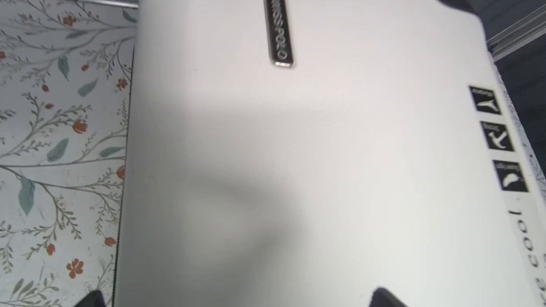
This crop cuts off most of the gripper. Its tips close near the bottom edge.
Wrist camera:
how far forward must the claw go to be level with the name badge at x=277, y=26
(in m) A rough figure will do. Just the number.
0.12
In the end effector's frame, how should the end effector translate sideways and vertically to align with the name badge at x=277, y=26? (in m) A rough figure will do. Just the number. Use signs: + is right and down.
(0.03, -0.08)
